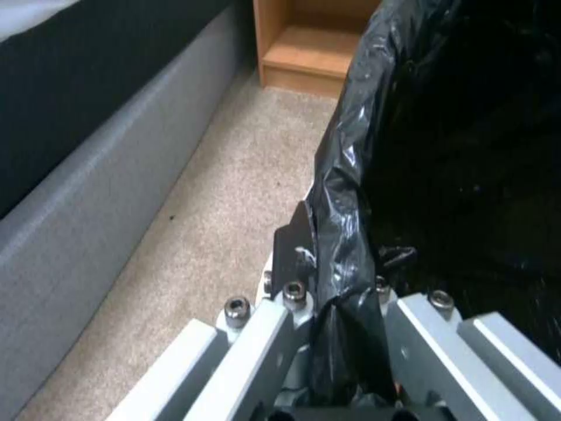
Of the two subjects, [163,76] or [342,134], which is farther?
[163,76]

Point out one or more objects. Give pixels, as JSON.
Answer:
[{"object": "liner", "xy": [350, 175]}]

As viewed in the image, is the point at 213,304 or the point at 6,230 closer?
the point at 6,230

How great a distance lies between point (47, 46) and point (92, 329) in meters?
0.32

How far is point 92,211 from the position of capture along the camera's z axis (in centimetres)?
43.4

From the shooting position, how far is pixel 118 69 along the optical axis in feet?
1.46

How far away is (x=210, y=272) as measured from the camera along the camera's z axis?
0.50 m

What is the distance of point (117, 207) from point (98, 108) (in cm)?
12.3

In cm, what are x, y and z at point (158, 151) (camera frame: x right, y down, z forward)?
(-24.0, -9.1, 55.5)

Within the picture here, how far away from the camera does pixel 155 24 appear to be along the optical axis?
490mm

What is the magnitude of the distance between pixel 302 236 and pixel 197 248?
0.45 metres

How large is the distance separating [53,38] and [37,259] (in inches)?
8.29

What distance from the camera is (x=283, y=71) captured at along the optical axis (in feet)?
2.65

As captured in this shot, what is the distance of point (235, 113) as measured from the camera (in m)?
0.77

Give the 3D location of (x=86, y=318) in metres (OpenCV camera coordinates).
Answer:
(-0.315, 0.127, 0.457)

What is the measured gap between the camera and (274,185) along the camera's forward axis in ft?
2.02

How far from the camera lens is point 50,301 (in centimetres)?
39.5
